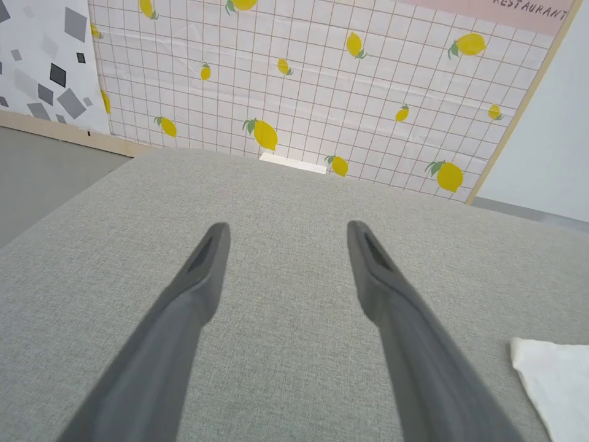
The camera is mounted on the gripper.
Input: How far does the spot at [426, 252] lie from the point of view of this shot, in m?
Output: 0.330 metres.
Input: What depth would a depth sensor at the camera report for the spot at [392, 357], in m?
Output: 0.070 metres.
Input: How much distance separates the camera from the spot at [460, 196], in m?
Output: 0.951 metres.
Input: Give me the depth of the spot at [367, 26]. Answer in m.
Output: 0.734 metres.
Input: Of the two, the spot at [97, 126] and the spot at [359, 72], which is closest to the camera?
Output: The spot at [359, 72].
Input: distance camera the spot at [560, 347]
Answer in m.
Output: 0.258 metres.
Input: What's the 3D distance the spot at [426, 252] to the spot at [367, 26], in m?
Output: 0.662 metres.
